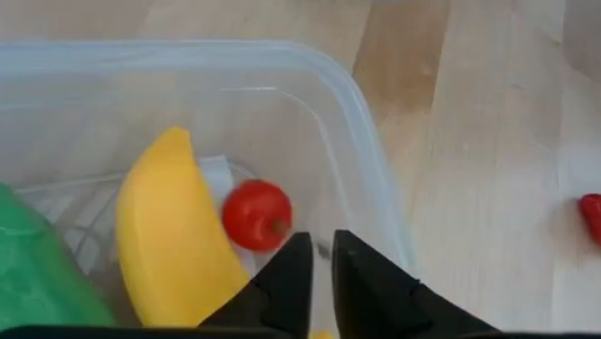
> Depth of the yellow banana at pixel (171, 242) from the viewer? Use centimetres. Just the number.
11.1
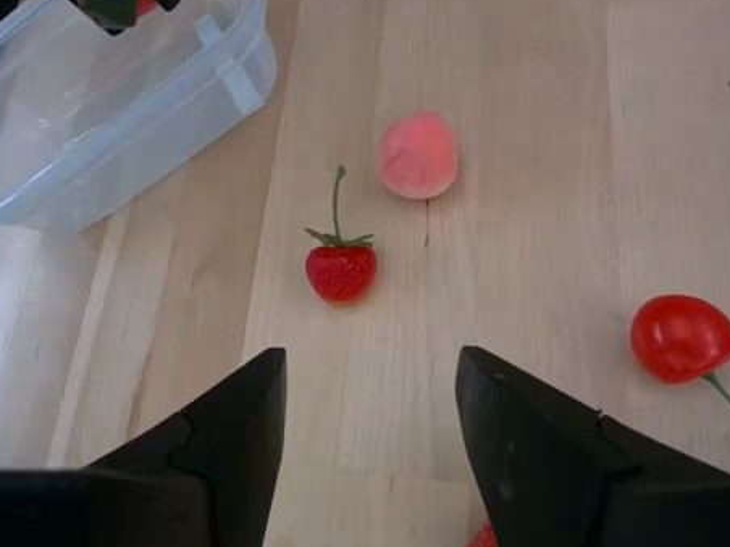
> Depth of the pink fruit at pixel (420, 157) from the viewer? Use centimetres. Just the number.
19.4
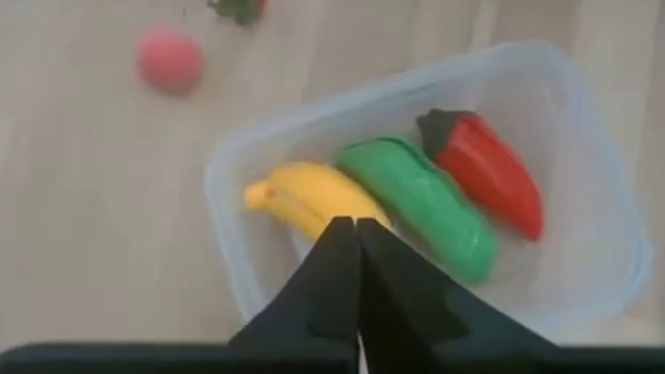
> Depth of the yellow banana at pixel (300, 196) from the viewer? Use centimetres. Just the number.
22.5
